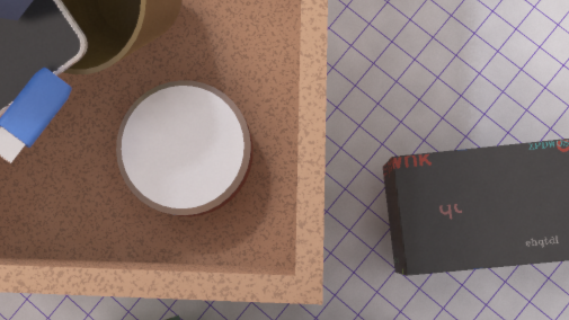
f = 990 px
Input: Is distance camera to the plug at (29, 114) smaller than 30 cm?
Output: no
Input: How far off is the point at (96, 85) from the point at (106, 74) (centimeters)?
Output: 1.0 cm
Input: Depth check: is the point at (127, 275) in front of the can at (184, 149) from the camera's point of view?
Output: yes
